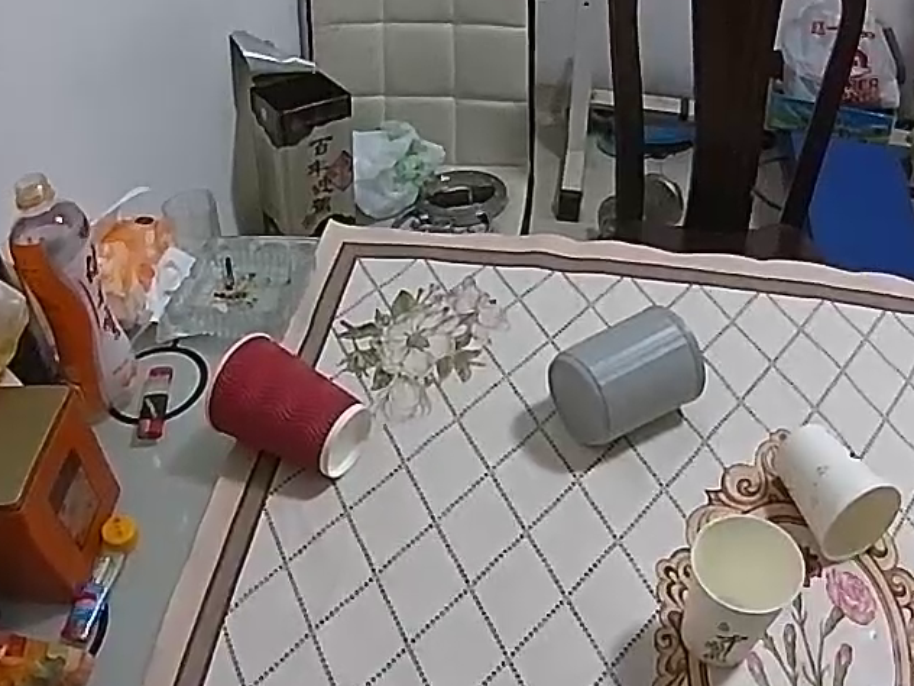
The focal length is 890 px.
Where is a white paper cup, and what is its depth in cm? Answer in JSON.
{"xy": [842, 498], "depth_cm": 56.2}
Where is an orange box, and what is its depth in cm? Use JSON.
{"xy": [23, 492], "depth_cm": 53.4}
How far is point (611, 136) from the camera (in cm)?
236.4
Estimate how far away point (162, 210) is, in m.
0.82
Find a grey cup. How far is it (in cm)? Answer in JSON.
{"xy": [625, 375], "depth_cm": 63.7}
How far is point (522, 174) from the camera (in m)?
1.49
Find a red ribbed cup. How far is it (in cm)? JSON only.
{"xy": [272, 401], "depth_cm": 64.1}
